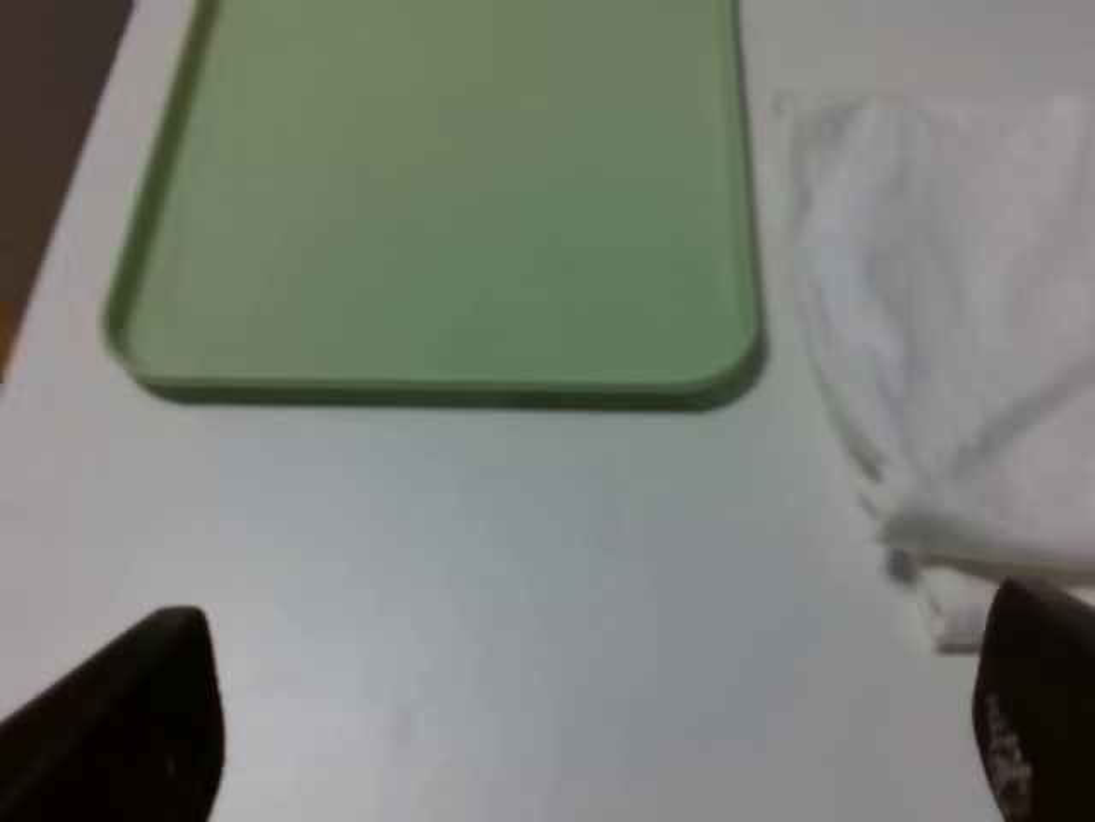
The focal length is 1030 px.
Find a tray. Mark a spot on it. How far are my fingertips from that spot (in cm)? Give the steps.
Where the fingertips would meet: at (589, 672), depth ≈ 12.4 cm
Tray: at (445, 190), depth ≈ 43.8 cm
Ahead = object depth − fingertip depth = 43.8 − 12.4 = 31.4 cm
Right of the fingertips ≈ -5.2 cm
Down from the fingertips ≈ -12.6 cm
Straight-line distance = √(ahead² + right² + down²) = √(31.4² + (-5.2)² + (-12.6)²) = 34.2 cm
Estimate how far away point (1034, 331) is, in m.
0.389
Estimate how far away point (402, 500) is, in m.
0.369
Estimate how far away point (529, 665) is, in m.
0.338
